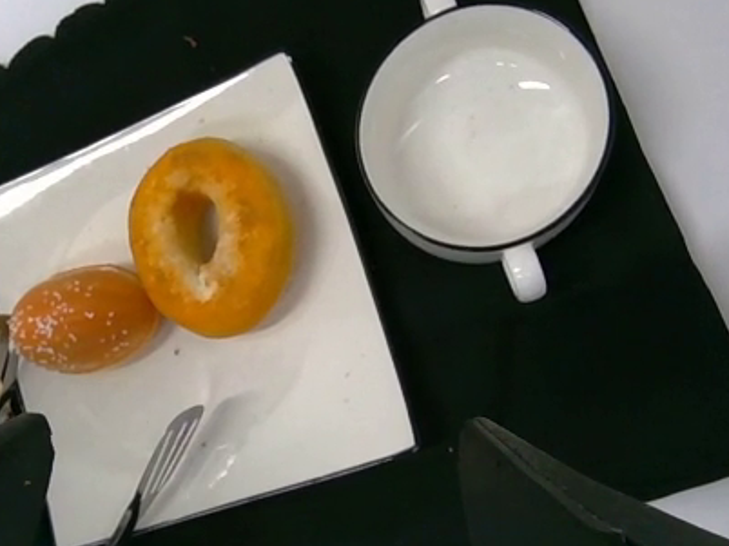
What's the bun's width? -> 7.3 centimeters
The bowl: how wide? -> 10.5 centimeters
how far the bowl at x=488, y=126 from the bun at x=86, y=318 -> 21.6 centimeters
